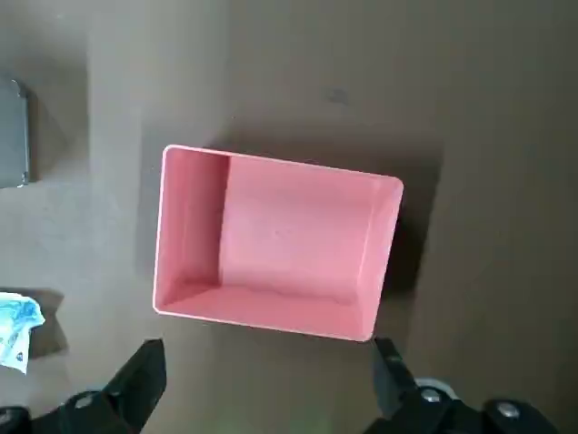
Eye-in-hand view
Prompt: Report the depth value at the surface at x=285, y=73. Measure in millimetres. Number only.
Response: 530

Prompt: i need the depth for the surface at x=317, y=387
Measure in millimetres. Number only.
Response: 637

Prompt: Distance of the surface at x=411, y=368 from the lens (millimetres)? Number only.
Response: 625

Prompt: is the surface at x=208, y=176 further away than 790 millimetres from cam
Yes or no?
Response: No

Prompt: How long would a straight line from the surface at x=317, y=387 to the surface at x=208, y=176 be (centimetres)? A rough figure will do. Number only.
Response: 42

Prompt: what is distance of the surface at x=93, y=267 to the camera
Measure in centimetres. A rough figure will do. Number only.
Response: 60

